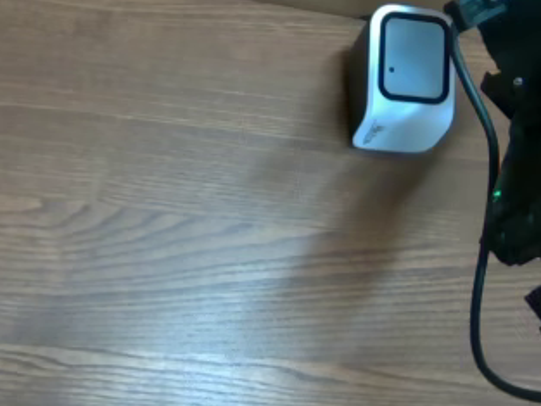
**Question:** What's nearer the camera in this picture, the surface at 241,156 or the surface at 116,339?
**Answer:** the surface at 116,339

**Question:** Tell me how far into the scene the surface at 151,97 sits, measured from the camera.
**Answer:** 53.6 cm

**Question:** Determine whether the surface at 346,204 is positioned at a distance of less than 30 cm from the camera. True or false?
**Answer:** false

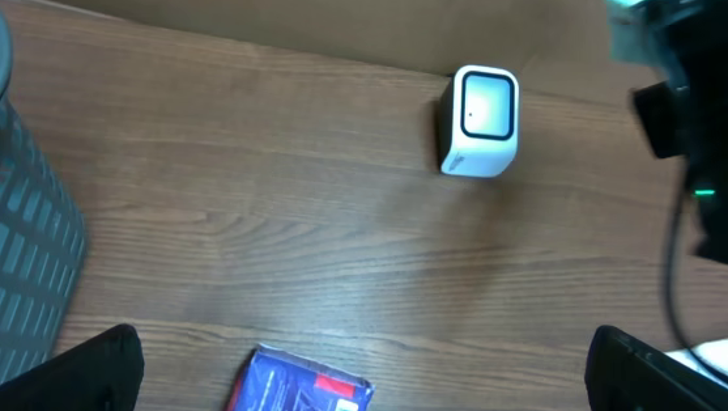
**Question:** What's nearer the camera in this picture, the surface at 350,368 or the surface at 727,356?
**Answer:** the surface at 350,368

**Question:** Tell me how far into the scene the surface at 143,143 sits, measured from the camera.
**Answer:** 49.9 cm

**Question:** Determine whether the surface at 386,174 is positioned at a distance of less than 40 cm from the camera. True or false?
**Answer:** false

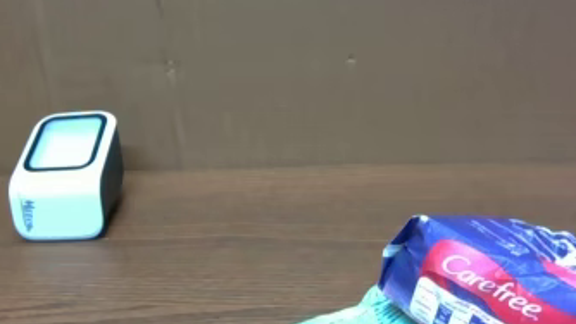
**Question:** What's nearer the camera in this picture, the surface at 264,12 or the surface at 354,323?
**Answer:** the surface at 354,323

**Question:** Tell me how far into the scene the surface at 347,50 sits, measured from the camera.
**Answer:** 60.0 cm

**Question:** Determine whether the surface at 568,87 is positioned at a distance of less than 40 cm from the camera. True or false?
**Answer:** false

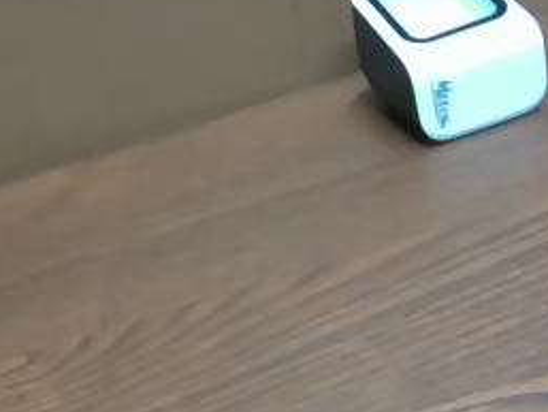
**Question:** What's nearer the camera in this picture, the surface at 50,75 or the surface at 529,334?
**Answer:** the surface at 529,334

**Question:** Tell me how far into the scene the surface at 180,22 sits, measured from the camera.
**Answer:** 58.9 cm

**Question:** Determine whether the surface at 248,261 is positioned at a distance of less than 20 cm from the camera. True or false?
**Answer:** false

